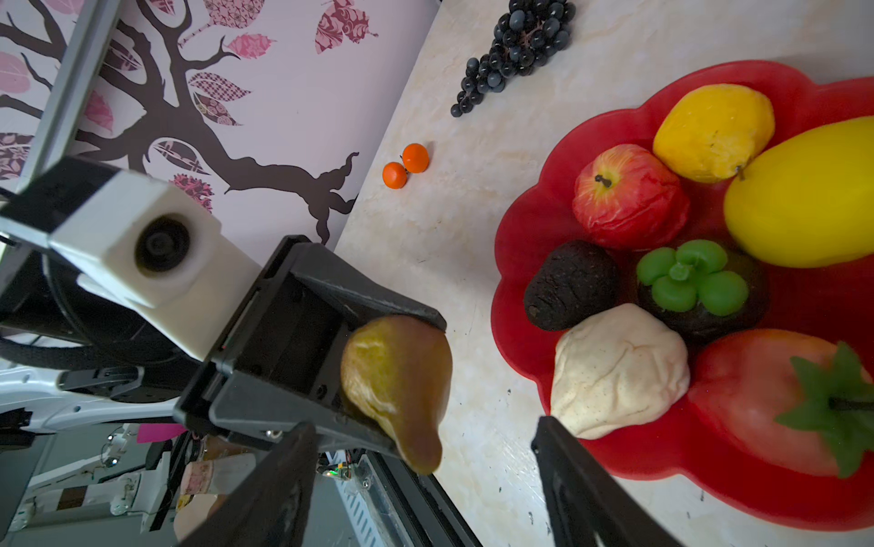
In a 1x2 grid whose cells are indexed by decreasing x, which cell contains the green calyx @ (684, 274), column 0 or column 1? column 0
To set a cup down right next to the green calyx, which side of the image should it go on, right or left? right
